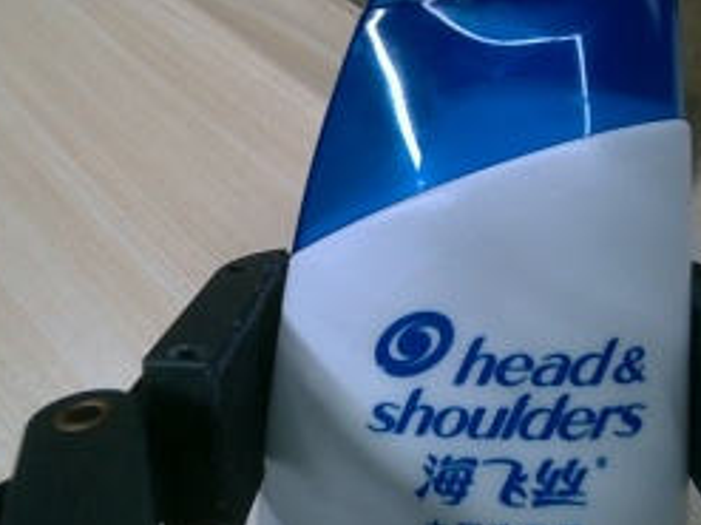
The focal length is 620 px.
**checking depth order, the surface at (15, 18) or the surface at (617, 166) nearer the camera?**
The surface at (617, 166)

**Depth estimate for the white shampoo bottle at (483, 319), please. In centimetres, please.**
Approximately 7.3 centimetres

**Now find how far the surface at (617, 166) is from the white shampoo bottle at (483, 319). In centimetres, please.**
Approximately 2.4 centimetres

**Depth to the surface at (682, 441), please. In centimetres, please.**
Approximately 7.6 centimetres

**Distance of the surface at (38, 66) from the lens (centimetres)?**
Approximately 23.0 centimetres

**Depth to the surface at (523, 92), please. In centimetres, please.**
Approximately 7.2 centimetres

